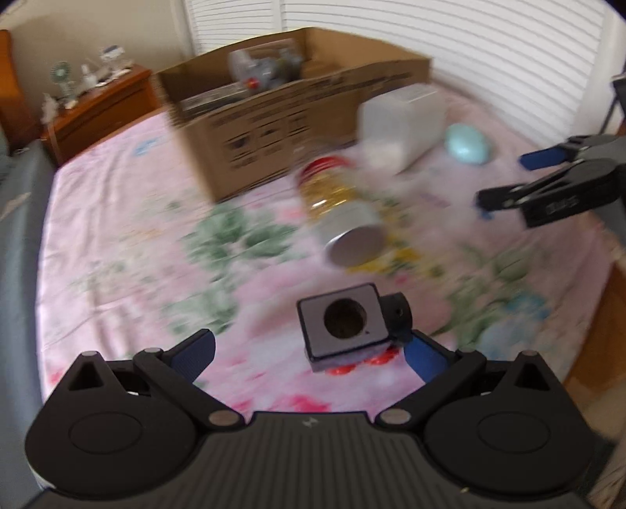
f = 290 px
Given the spot at x=211, y=491 and the spot at x=196, y=410, return the one closer to the camera. Answer in a sentence.
The nearer one is the spot at x=211, y=491.
Which of these two is further from the camera: the spot at x=159, y=379, the spot at x=366, y=90? Answer in a sentence.
The farther one is the spot at x=366, y=90.
If you measured straight from the spot at x=211, y=491 to the spot at x=486, y=446 with a ruler, what would you get? Answer in a sentence.
I'd say 0.055 meters.
Would you say the spot at x=285, y=374 sits under 0.3 meters away from the camera? Return a boolean.
true
